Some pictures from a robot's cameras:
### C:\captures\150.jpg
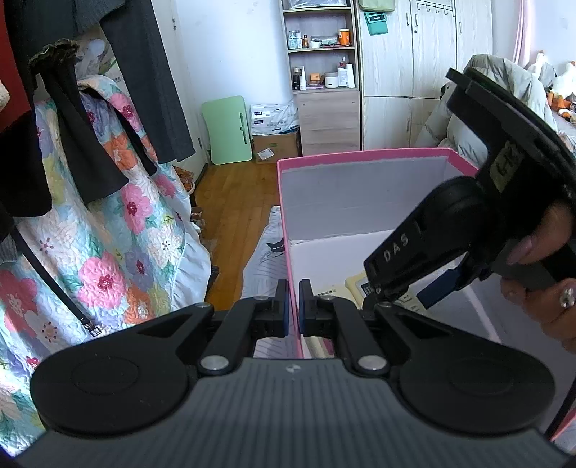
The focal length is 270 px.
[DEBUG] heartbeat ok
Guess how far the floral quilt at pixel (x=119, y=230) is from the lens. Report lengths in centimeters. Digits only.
72
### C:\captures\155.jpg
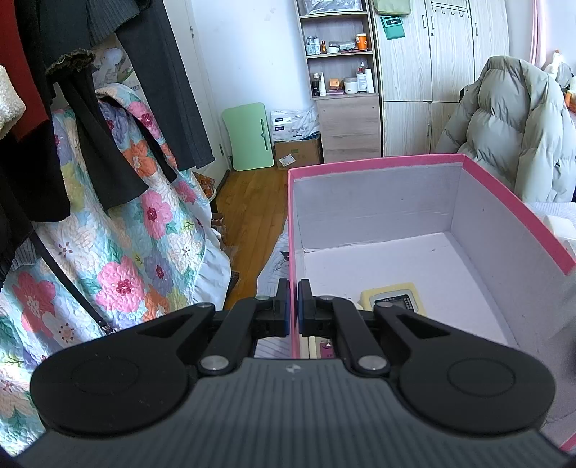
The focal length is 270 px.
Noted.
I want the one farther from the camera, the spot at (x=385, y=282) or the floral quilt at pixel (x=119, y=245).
floral quilt at pixel (x=119, y=245)
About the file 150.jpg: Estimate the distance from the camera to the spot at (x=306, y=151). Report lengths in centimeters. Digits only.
199
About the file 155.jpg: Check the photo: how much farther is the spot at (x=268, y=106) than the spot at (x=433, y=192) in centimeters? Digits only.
180
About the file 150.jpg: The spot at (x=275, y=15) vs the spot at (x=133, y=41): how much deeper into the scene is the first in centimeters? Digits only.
104
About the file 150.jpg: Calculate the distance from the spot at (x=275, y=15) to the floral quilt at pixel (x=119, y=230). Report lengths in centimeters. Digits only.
184
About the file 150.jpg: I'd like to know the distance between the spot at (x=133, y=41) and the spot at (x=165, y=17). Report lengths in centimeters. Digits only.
139
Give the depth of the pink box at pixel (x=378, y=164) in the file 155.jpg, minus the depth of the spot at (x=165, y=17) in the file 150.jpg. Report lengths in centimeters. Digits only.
-113
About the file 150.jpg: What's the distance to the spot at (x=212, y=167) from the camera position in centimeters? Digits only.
231
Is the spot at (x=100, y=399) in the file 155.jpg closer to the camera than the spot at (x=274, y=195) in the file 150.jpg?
yes
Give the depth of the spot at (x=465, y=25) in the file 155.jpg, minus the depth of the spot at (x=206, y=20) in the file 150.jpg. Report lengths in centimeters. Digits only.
-42
